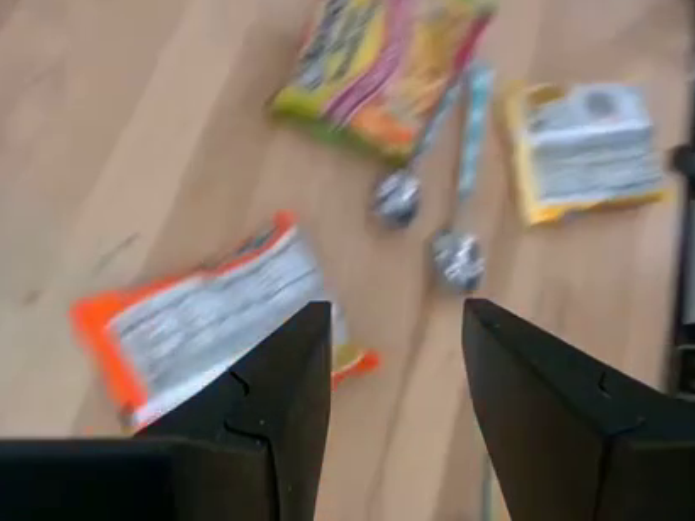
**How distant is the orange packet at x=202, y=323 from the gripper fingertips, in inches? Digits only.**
8.9

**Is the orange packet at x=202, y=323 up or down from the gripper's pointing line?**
down

